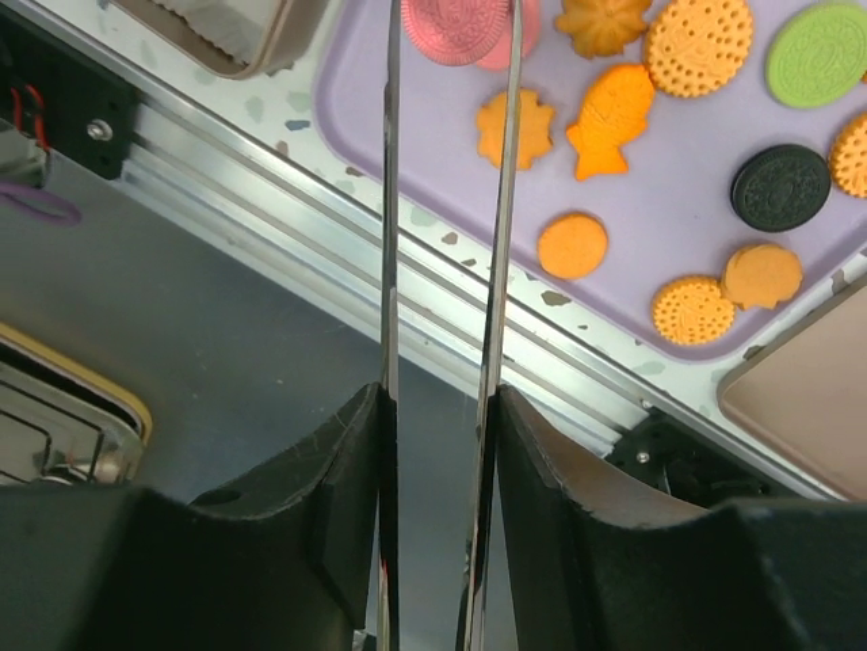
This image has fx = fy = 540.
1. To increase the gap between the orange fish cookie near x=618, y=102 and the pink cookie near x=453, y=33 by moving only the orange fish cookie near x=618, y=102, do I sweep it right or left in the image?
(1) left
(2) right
(2) right
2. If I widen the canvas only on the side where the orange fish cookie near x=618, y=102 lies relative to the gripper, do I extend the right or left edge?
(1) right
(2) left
(1) right
